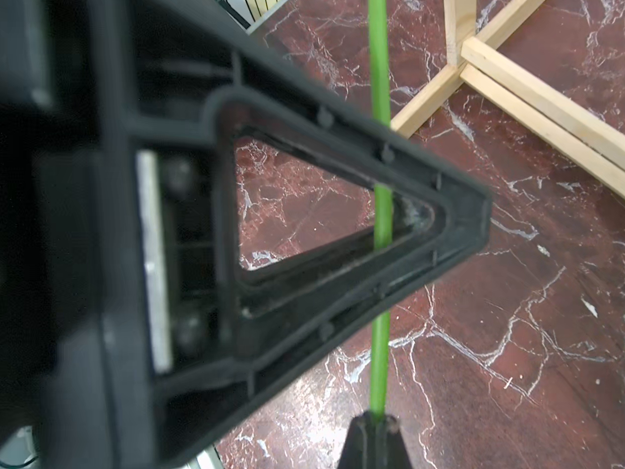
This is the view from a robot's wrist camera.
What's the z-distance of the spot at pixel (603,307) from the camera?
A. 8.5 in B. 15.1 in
A. 8.5 in
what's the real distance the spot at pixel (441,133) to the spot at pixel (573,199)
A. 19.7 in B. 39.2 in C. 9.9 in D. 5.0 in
D. 5.0 in
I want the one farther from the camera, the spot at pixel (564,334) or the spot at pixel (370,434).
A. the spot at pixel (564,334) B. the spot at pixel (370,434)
A. the spot at pixel (564,334)
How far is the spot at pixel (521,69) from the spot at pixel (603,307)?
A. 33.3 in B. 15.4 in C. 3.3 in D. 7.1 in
D. 7.1 in
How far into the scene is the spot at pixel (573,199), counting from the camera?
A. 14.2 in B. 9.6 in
B. 9.6 in
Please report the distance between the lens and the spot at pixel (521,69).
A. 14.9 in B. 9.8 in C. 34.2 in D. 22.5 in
B. 9.8 in
